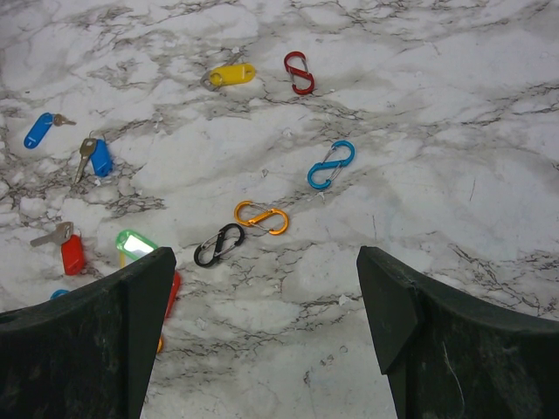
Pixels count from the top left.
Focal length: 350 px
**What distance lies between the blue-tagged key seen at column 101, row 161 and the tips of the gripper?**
291 mm

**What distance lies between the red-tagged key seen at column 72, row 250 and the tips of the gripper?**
275 mm

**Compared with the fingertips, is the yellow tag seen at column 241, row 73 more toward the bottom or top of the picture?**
top

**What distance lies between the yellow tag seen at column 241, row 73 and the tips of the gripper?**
266 mm

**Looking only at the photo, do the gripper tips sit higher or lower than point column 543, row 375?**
higher

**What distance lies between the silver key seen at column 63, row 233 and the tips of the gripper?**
298 mm

